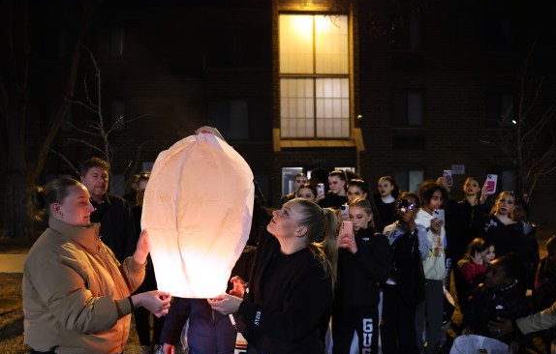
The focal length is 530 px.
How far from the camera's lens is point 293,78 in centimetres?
1988

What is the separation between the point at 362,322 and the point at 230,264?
7.68 ft

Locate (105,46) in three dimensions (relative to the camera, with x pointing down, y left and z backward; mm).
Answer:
(-5198, 6897, -21425)

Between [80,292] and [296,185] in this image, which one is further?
[296,185]

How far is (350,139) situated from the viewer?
2012 cm

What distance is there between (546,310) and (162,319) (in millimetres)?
3677

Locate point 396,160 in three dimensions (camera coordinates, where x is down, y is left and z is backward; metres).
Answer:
(-0.67, -4.66, -20.92)

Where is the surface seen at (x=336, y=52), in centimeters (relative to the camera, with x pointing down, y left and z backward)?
(-467, -220, -2002)

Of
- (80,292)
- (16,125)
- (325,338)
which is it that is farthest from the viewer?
(16,125)

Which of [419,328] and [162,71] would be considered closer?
[419,328]

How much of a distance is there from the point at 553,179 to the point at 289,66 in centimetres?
1156

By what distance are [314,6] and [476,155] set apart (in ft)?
28.2

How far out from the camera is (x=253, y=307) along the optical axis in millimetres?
2878

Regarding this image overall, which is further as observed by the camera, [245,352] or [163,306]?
[245,352]

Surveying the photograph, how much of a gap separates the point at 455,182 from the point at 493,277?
16.6m

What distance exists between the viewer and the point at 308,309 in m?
2.89

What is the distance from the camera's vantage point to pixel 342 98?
20.1 metres

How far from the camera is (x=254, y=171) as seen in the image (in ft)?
70.3

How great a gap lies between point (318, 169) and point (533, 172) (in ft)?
46.2

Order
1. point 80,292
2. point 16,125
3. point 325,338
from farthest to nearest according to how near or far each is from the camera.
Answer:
point 16,125 → point 325,338 → point 80,292

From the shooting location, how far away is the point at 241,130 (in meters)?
21.8

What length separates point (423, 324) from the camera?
5.68 meters

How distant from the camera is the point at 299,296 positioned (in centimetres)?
290
